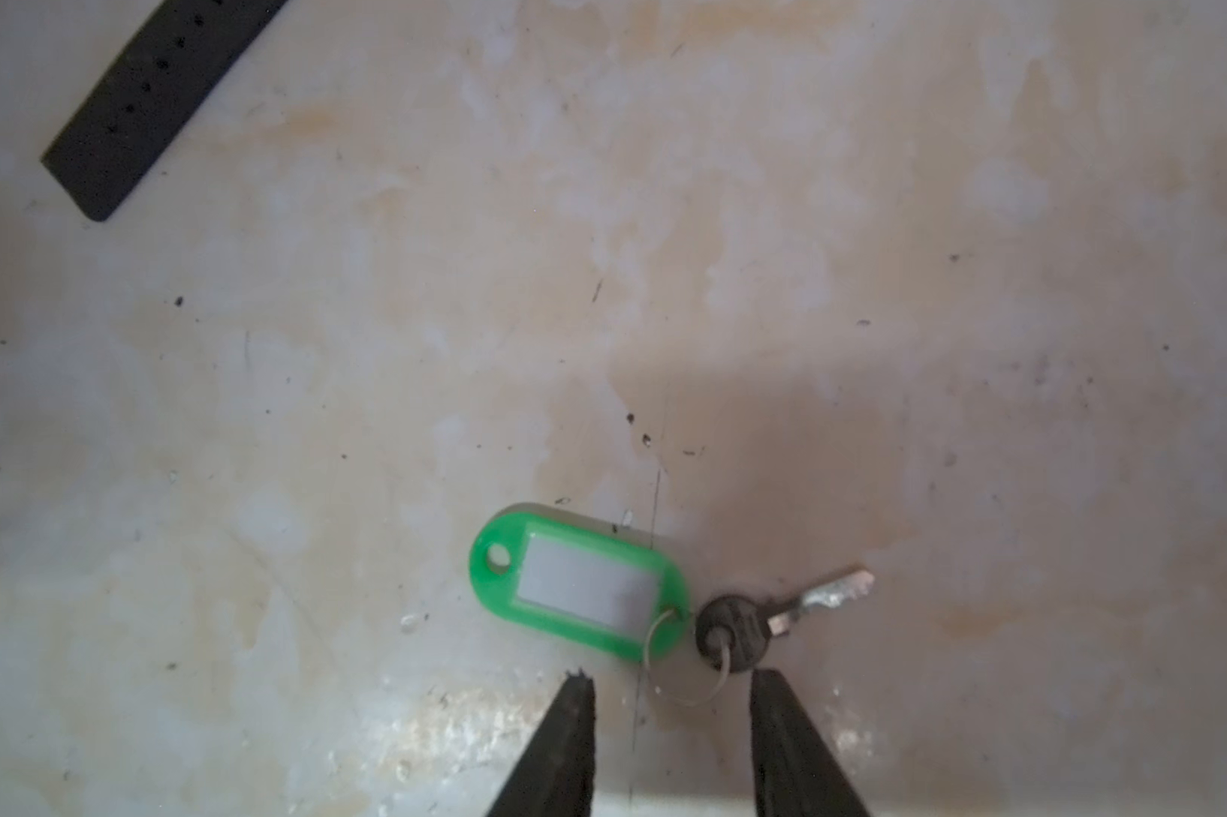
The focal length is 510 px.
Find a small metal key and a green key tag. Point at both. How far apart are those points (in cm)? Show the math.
Small metal key: pixel (740, 621), depth ≈ 10.8 cm
Green key tag: pixel (559, 578), depth ≈ 11.0 cm
Gap across the image ≈ 4.0 cm
Depth gap = 11.0 − 10.8 = 0.2 cm
Straight-line distance = √(gap across the image² + depth gap²) = √(4.0² + 0.2²) = 4.0 cm
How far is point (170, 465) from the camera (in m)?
0.12
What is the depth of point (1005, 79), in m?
0.11
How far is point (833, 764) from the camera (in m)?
0.07
